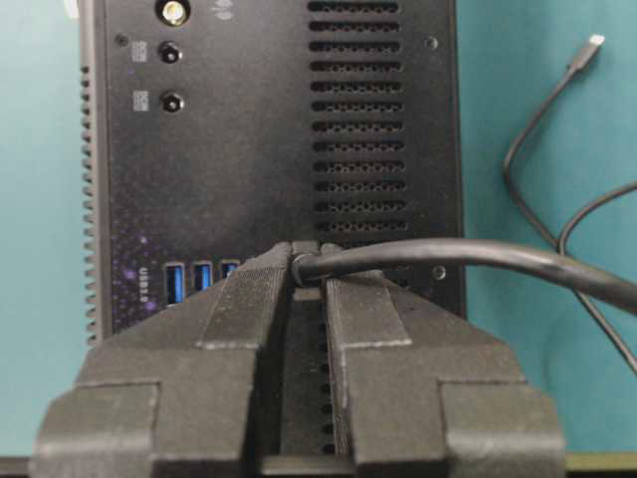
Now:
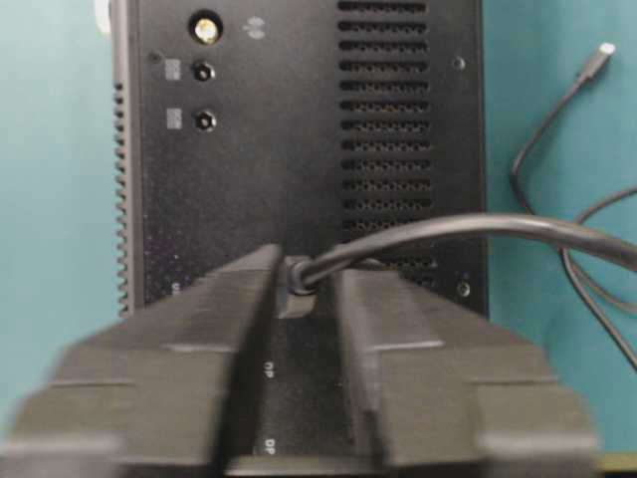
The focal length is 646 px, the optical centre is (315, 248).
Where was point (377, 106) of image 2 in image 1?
[349, 87]
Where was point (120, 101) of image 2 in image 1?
[87, 83]
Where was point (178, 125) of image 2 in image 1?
[145, 108]
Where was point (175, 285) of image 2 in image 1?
[143, 269]
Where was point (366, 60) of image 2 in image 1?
[338, 40]
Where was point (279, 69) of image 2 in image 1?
[247, 50]
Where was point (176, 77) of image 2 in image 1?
[143, 59]
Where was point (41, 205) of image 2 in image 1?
[27, 202]
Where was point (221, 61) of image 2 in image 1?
[189, 43]
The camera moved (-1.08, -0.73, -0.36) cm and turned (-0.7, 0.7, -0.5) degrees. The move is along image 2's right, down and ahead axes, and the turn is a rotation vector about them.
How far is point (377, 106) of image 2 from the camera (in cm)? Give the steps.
Same point in image 1: (349, 87)
Lens distortion: small
Corrected for the turn = (349, 87) rotated by (0.7, -0.7, 0.5) degrees = (343, 79)
Disparity in x = 343 − 377 = -34 px
Pixels from centre = 343 − 315 = 28 px
Depth = (focal length × move right − pixels from centre × move ahead) / disparity = (646 × (-1.08) − 28 × (-0.36)) / (-34) = (-697.68 − (-10.08)) / (-34) = -687.6 / (-34) = 20.2 cm
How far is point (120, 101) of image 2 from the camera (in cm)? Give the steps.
Same point in image 1: (87, 83)
Lens distortion: small
Corrected for the turn = (87, 83) rotated by (0.7, -0.7, 0.5) degrees = (79, 72)
Disparity in x = 79 − 120 = -41 px
Pixels from centre = 79 − 315 = -236 px
Depth = (focal length × move right − pixels from centre × move ahead) / disparity = (646 × (-1.08) − (-236) × (-0.36)) / (-41) = (-697.68 − 84.96) / (-41) = -782.64 / (-41) = 19.1 cm
